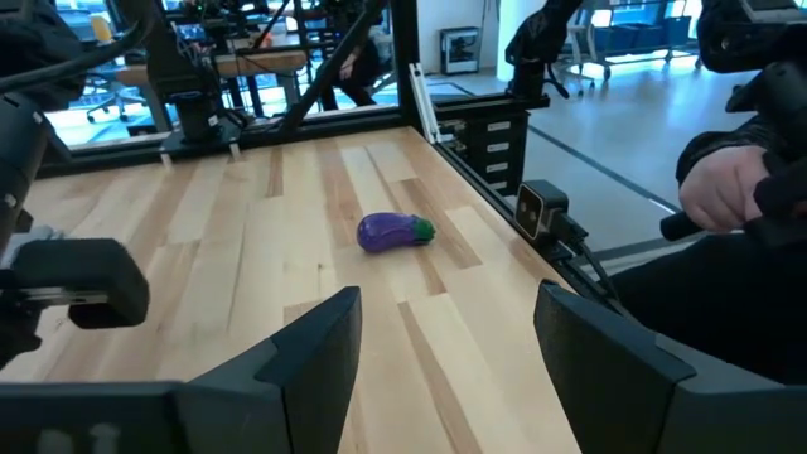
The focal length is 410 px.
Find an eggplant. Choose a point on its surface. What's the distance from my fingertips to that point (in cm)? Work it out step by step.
Where the fingertips would meet: at (445, 302), depth ≈ 11.0 cm
Eggplant: at (387, 231), depth ≈ 39.8 cm
Ahead = object depth − fingertip depth = 39.8 − 11.0 = 28.8 cm
Right of the fingertips ≈ -2.9 cm
Down from the fingertips ≈ -1.9 cm
Total distance = √(ahead² + right² + down²) = √(28.8² + (-2.9)² + (-1.9)²) = 29.0 cm
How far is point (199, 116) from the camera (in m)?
0.667
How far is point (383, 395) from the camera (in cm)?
26.6
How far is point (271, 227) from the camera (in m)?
0.465
